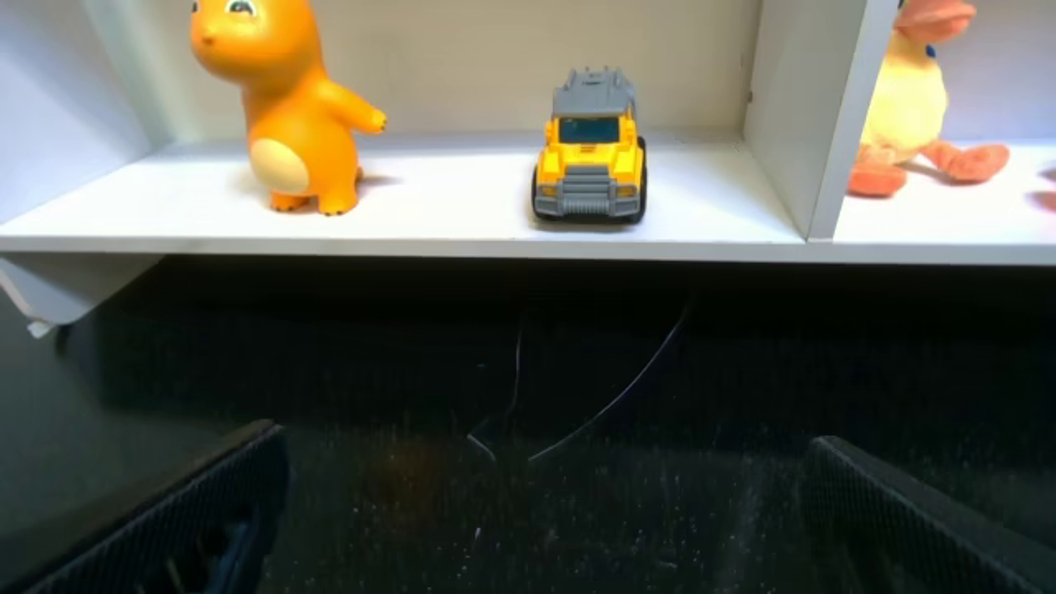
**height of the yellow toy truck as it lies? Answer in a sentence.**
It's 0.074m tall.

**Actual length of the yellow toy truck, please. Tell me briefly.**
Around 0.082m, longest side.

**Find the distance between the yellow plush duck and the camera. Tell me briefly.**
0.316m from the camera.

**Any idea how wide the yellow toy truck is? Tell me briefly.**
Something like 0.055m.

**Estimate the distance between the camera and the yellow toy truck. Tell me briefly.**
Maybe 0.281m.

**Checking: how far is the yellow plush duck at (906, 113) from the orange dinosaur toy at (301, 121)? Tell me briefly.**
0.362m or so.

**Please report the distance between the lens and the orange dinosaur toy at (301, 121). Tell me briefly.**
About 0.318m.

